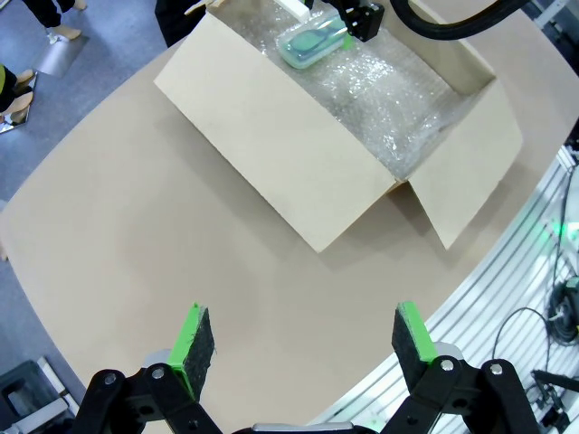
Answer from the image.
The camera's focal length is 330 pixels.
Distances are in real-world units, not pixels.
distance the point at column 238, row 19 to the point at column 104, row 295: 18.7 inches
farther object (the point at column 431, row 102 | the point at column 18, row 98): the point at column 18, row 98
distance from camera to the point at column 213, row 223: 17.5 inches
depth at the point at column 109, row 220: 17.3 inches
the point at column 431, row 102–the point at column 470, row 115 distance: 4.8 inches
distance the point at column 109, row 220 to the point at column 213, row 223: 6.4 inches
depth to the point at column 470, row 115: 14.3 inches
